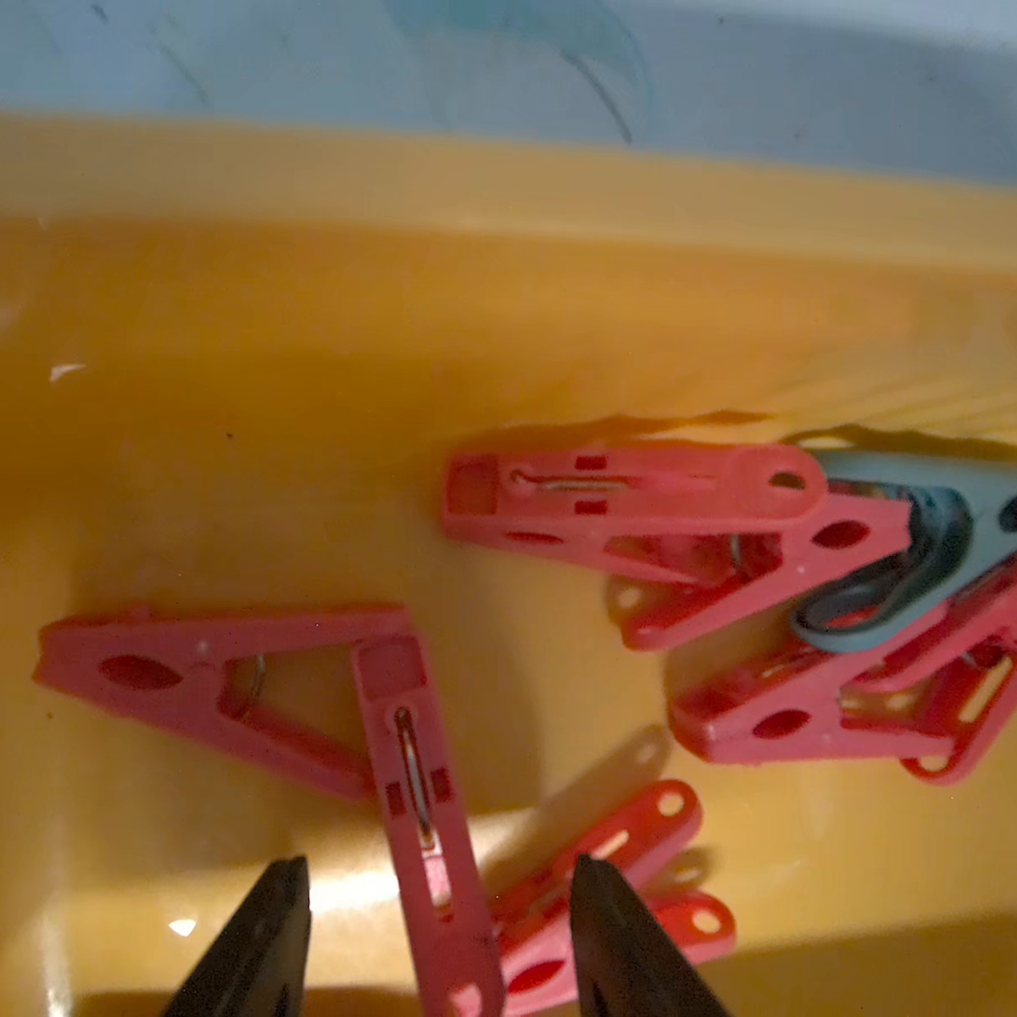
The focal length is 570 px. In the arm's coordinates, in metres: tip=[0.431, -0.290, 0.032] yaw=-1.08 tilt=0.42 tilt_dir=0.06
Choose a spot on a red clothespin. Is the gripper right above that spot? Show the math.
Red clothespin: pixel (720, 520)
Spot straight below the gripper: (441, 862)
Error right in the picture ≈ 0.046 m
Error up in the picture ≈ 0.054 m
Picture right, in the arm's axes = (cos(yaw), sin(yaw)) = (cos(-1.08), sin(-1.08)) = (0.471, -0.882)
Picture up, in the arm's axes = (-sin(yaw), cos(yaw)) = (0.882, 0.471)
Move = error right * picture right + error up * picture up = 0.046 * (0.471, -0.882) + 0.054 * (0.882, 0.471) = (0.069, -0.015) m
Target = tip + move = (0.431, -0.290) + (0.069, -0.015) = (0.500, -0.305) m
Length of the move = sqrt(0.069^2 + (-0.015)^2) = 0.071 m
Lined up (within 0.02 m)? 0.071 >= 0.02, so no
